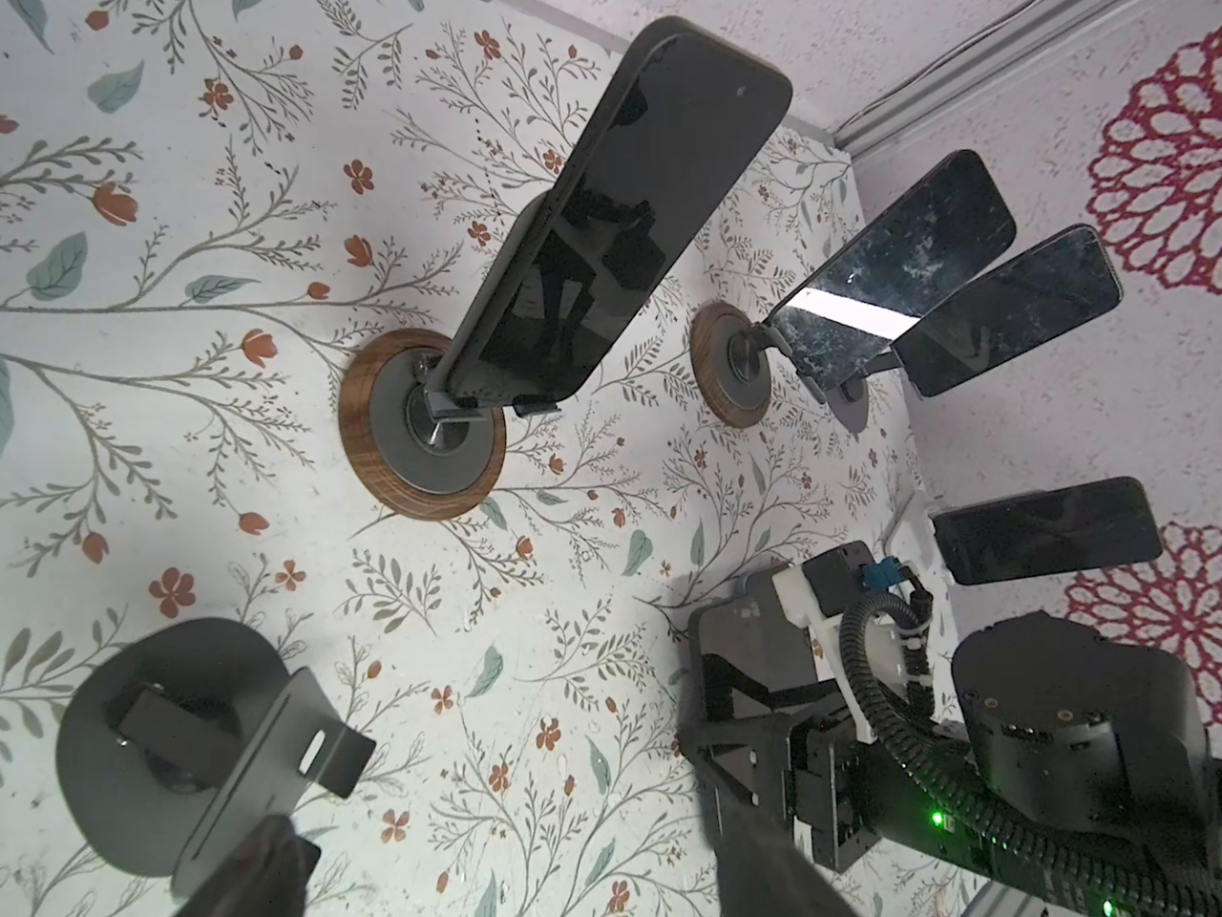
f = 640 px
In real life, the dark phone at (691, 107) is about 14.5 centimeters long.
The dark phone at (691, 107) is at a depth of 19.1 centimeters.
